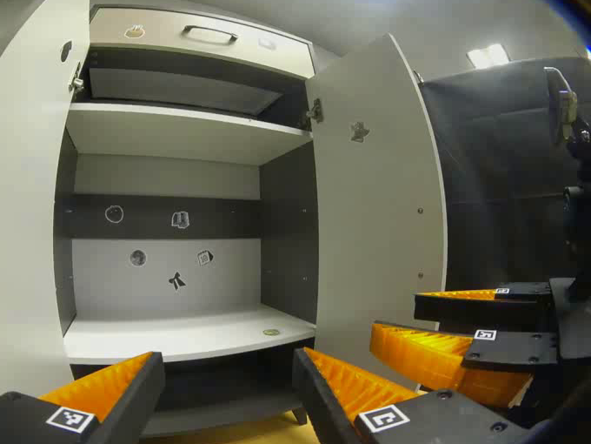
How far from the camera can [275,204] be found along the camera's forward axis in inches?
27.69

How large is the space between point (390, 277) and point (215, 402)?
1.487 ft

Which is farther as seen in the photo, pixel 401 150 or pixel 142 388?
pixel 401 150

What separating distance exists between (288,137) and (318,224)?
0.214 m

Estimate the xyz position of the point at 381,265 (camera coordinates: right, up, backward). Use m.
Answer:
(0.136, -0.075, -0.411)

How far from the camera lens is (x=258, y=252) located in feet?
2.496

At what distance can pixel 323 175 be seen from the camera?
531mm

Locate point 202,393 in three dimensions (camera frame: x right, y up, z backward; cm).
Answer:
(-17.9, -43.6, -48.6)

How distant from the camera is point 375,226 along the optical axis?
425 millimetres

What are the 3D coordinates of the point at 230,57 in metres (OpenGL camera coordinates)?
(-0.110, 0.384, -0.469)

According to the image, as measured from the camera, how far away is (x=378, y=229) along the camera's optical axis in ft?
1.380

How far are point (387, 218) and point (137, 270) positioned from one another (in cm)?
55.2

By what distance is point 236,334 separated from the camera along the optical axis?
490mm

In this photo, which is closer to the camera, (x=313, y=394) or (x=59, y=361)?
(x=313, y=394)

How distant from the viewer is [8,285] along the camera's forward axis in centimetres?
13.5

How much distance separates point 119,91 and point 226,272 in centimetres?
60.5

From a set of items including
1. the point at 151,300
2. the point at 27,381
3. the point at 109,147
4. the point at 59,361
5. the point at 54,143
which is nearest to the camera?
the point at 27,381

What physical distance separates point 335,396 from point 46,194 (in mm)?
390

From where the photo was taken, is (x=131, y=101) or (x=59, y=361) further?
(x=131, y=101)

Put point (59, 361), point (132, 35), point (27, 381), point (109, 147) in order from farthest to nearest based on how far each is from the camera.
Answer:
point (109, 147), point (132, 35), point (59, 361), point (27, 381)

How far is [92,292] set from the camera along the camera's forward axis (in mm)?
500

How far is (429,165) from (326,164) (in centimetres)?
22.5

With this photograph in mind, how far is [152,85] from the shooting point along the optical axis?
52.0 cm
